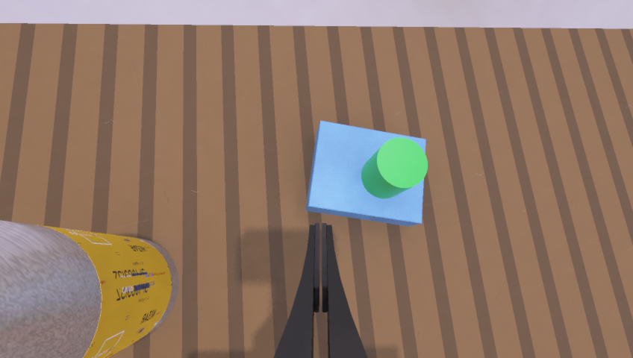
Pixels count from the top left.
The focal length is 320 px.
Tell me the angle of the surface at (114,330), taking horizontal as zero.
roughly 90 deg

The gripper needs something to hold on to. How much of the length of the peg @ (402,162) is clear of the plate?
roughly 3.6 cm

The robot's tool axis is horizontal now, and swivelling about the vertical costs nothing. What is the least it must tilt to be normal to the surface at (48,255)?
roughly 30 deg

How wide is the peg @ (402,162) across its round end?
roughly 3.1 cm

